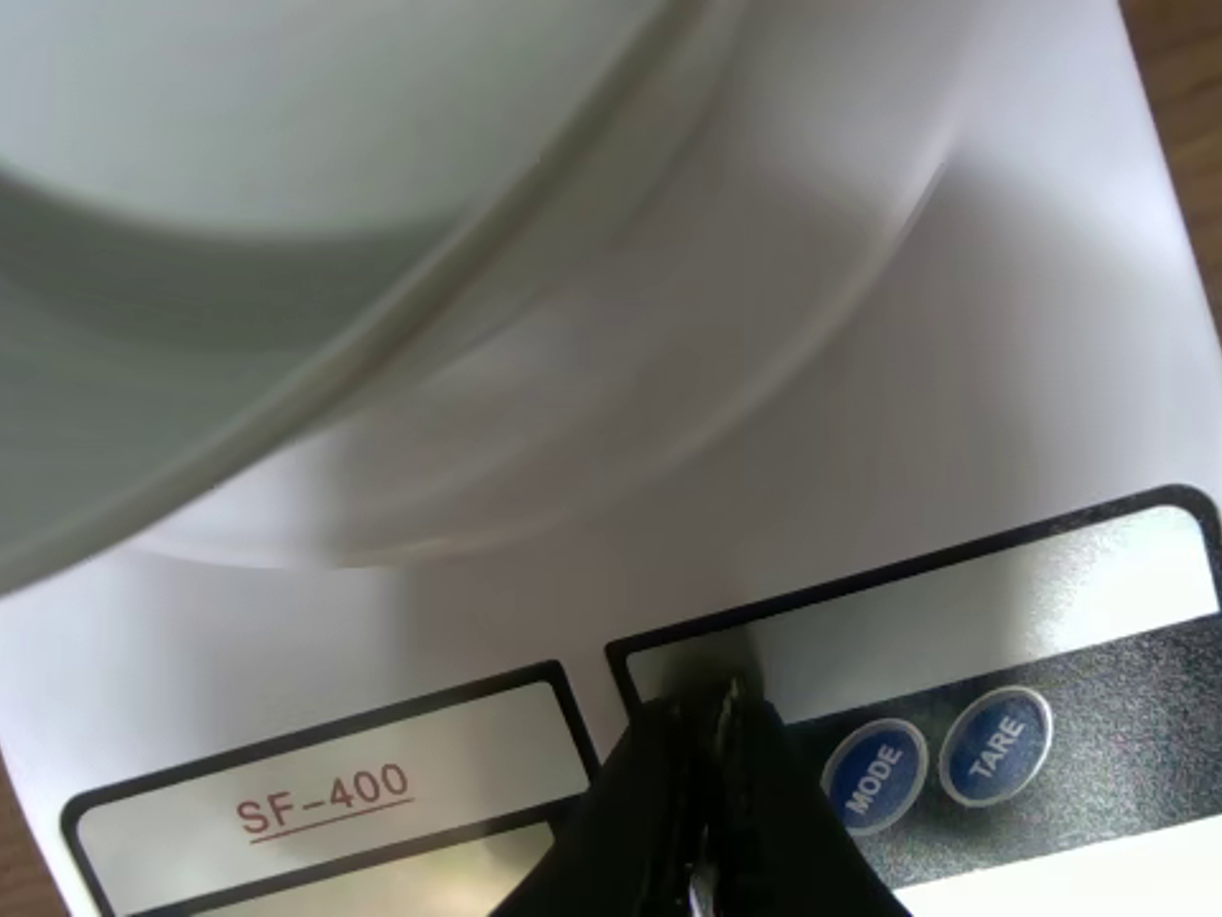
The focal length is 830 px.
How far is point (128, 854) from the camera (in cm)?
10.2
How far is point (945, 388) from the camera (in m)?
0.089
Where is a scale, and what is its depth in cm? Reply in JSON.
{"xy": [961, 543], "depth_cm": 9.0}
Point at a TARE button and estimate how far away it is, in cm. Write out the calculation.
Pixel: (999, 737)
Edges: (948, 794), (1042, 700)
Size in the image = sqrt((1042 - 948)^2 + (794 - 700)^2) = 133 px
Physical size: about 1.5 cm
Depth = focal length * physical size / size in the image = 830 * 1.5 / 133 = 9.4 cm
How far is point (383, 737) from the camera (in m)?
0.097
